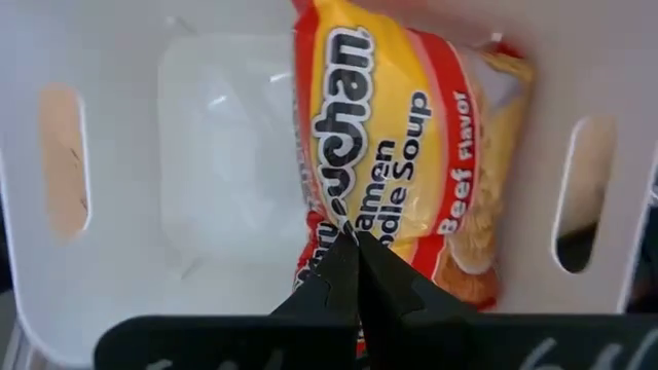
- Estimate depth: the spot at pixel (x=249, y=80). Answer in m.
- The camera is 0.166 meters from the spot at pixel (x=249, y=80).
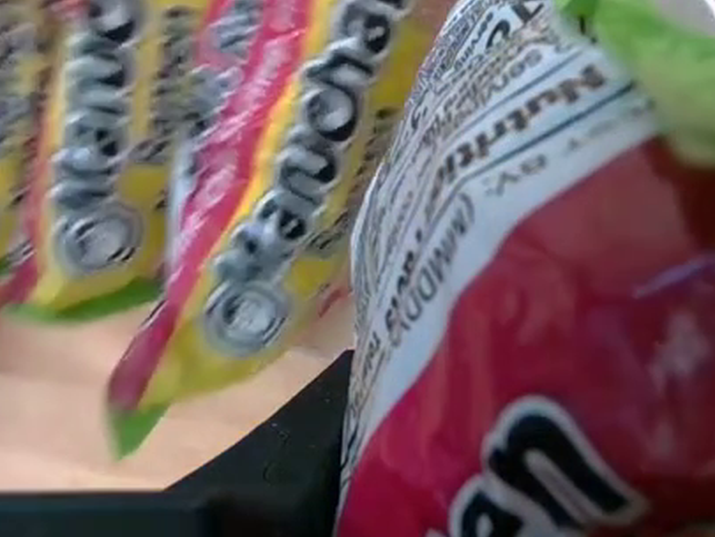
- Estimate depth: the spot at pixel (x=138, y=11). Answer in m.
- The camera is 0.122 meters from the spot at pixel (x=138, y=11).
